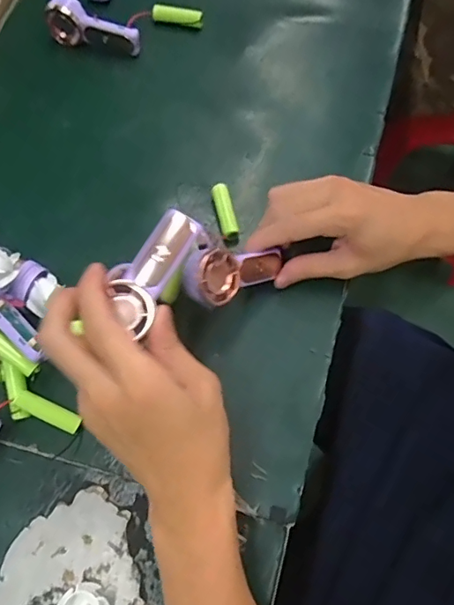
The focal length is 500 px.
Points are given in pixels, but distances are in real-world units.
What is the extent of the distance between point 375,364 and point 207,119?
31.8cm

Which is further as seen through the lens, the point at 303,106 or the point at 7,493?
the point at 303,106

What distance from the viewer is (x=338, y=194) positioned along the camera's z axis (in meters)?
0.380

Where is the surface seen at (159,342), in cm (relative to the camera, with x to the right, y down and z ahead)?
(-4.0, 2.4, 29.6)

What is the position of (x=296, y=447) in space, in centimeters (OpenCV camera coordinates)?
(5.2, 10.8, 36.6)

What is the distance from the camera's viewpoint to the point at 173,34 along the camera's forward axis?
0.530m

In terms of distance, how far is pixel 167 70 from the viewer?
0.533 m

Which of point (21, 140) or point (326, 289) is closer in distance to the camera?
point (326, 289)

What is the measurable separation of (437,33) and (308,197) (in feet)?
1.692

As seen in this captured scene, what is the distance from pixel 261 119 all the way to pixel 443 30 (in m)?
0.405

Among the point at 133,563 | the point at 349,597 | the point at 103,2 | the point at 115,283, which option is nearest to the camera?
the point at 115,283

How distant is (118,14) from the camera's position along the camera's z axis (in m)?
0.556

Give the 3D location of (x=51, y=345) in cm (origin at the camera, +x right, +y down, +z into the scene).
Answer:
(-9.4, 2.4, 26.9)

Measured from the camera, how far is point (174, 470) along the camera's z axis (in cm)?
27.1

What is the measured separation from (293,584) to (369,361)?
0.252 meters

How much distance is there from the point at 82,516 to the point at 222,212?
266 mm

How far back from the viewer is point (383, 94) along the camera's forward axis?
1.654 feet

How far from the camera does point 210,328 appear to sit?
39.9 centimetres

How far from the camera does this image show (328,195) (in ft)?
1.236

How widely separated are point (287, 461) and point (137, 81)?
0.417 m

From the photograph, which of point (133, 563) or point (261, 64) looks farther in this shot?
point (261, 64)

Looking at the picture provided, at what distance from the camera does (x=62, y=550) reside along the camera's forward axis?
336mm

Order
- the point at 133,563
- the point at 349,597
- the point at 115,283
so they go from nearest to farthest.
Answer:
1. the point at 115,283
2. the point at 133,563
3. the point at 349,597
